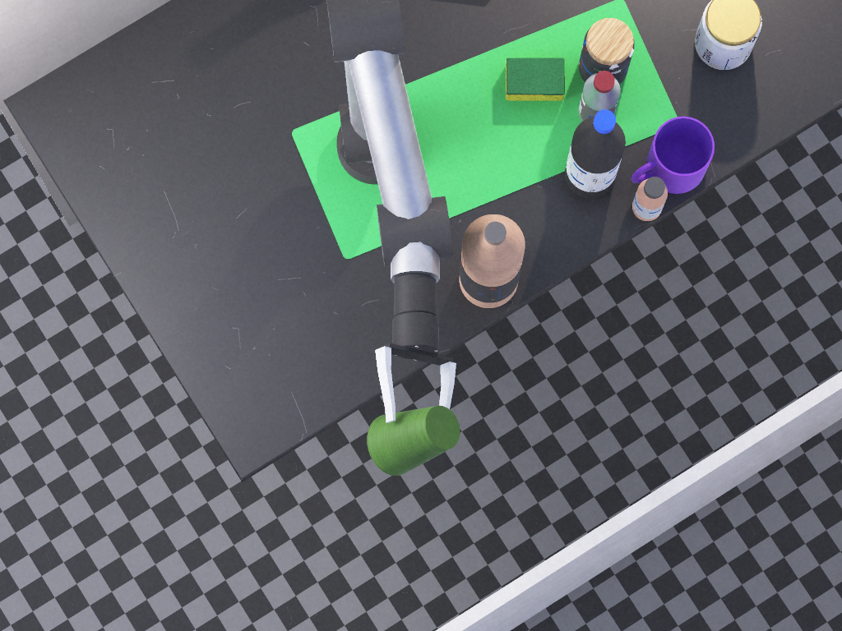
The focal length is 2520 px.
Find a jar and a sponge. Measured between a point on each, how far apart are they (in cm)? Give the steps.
Jar: pixel (607, 49), depth ≈ 367.5 cm
Sponge: pixel (534, 79), depth ≈ 377.5 cm
Gap in the image plane ≈ 10.6 cm
Depth gap = 377.5 − 367.5 = 10.0 cm
Distance = √(gap in the image plane² + depth gap²) = √(10.6² + 10.0²) = 14.6 cm
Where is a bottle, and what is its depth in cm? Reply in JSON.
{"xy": [650, 199], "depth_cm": 367.2}
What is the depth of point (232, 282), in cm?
375.3
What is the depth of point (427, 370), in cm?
455.2
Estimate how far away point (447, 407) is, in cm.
343.7
